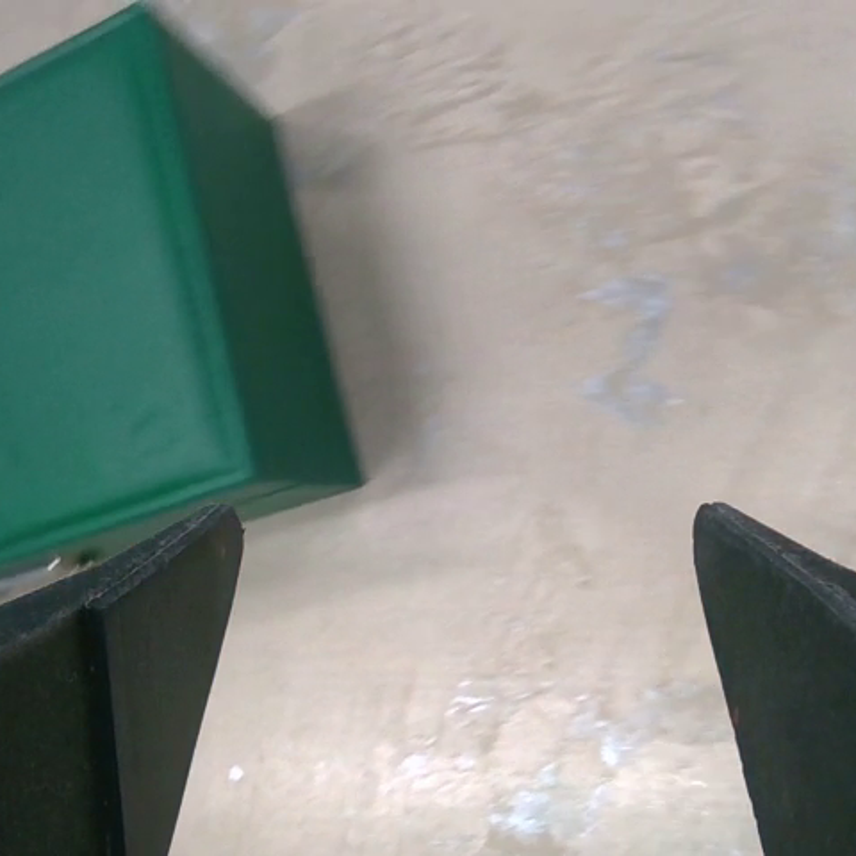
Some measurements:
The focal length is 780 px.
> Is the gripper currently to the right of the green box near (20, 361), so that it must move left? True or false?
true
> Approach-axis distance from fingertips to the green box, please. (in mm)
Ignoring sideways offset, the green box is ahead of the fingertips along the tool axis by 101 millimetres.
